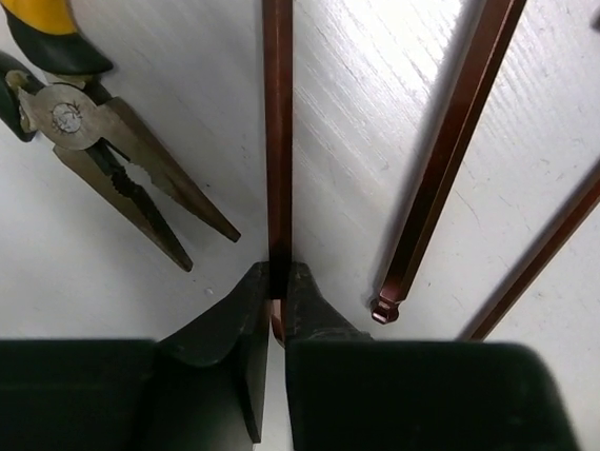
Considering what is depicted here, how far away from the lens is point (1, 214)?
137 millimetres

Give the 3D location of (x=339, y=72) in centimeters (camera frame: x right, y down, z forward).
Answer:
(1.1, -4.3, 11.7)

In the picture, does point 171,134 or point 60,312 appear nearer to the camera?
point 171,134

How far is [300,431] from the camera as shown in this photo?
3.0 cm

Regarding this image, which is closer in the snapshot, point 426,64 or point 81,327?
point 426,64

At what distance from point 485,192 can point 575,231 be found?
0.036 meters

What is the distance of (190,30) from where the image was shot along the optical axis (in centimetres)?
11.1

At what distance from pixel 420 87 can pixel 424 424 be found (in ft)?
0.354

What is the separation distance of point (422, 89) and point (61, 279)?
0.140 meters

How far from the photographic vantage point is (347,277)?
0.151 metres

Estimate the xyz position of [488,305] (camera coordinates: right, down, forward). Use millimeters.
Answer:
(72, 30, 158)

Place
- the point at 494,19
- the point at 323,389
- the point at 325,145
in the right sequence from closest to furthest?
the point at 323,389 → the point at 494,19 → the point at 325,145

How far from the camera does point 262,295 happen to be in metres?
0.107

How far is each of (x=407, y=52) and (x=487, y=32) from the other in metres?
0.020

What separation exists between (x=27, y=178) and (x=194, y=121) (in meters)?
0.059

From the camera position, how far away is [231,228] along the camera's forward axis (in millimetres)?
139

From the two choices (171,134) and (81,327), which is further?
(81,327)

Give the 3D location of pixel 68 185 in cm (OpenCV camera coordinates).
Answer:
(-7.5, -1.3, 13.2)

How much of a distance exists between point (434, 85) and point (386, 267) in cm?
6.3

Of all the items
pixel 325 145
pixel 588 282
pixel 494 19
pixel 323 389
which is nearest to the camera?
pixel 323 389

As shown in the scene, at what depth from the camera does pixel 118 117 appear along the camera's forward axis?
0.114m

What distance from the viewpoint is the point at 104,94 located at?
11.6cm

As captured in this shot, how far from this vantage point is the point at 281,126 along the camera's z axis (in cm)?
12.0
